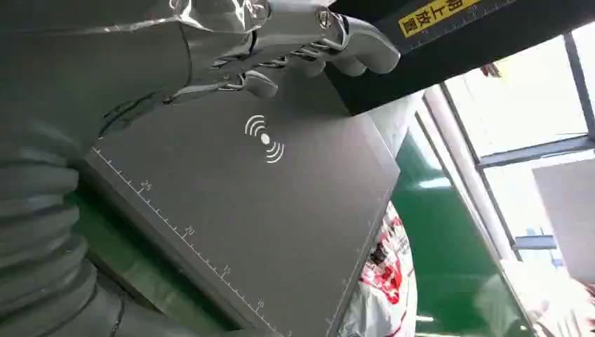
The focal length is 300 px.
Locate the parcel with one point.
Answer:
[383, 280]

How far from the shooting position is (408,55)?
0.292 m

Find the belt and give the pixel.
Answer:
[448,232]
